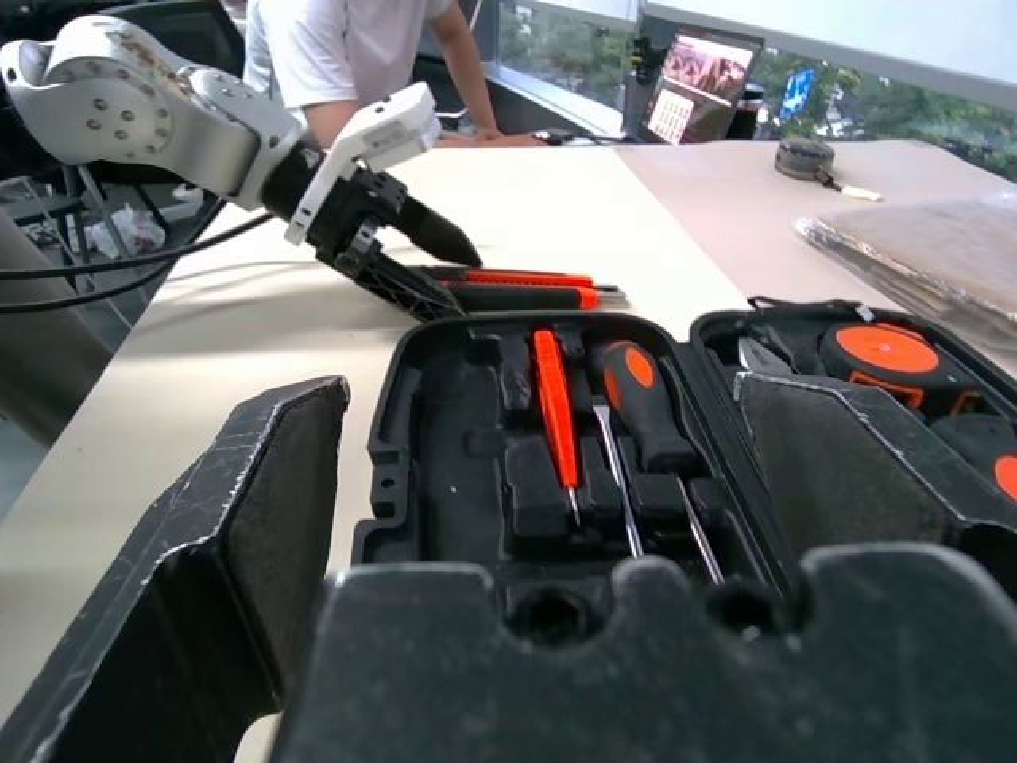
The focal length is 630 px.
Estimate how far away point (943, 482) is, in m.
0.061
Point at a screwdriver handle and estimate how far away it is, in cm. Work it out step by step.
Position in the image: (633, 382)
Edge pixels: (621, 419), (668, 399)
Size in pixels = √((668 − 621)² + (419 − 399)²) = 51 px
Actual size ≈ 2.4 cm
Distance = focal length × actual size ÷ size in pixels = 630 × 2.4 ÷ 51 = 29.6 cm
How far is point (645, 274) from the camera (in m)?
0.459
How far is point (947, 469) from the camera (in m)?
0.062
